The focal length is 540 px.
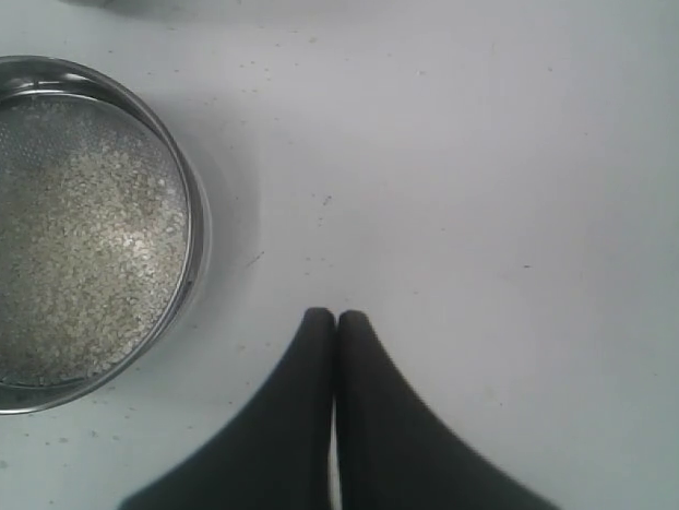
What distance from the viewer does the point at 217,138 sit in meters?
0.388

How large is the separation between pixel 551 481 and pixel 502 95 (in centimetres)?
26.4

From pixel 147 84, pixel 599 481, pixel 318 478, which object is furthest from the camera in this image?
pixel 147 84

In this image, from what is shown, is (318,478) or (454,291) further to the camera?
(454,291)

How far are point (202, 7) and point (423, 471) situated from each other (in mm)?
412

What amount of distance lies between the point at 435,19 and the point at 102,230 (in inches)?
11.27

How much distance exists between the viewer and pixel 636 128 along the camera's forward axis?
0.384m

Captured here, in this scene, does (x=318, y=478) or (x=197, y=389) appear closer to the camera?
(x=318, y=478)

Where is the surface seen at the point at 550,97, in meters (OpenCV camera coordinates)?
(0.153, -0.114, 0.388)

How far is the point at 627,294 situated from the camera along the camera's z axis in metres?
0.371

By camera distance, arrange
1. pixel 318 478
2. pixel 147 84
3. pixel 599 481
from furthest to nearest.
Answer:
pixel 147 84 > pixel 599 481 > pixel 318 478

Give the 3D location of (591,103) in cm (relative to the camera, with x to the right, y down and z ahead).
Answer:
(18.2, -11.0, 38.7)

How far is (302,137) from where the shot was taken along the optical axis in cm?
38.7

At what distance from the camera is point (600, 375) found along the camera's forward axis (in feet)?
1.197

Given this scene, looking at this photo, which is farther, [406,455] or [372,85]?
[372,85]

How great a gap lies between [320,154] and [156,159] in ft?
0.384

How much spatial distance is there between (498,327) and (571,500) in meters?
0.117

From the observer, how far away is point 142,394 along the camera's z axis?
0.368 meters

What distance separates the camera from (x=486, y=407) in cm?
36.3

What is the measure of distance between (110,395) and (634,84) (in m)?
0.427

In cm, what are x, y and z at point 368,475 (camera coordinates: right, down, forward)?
(0.3, 2.7, 6.6)

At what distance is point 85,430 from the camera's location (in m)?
0.365

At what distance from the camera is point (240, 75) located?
0.394m
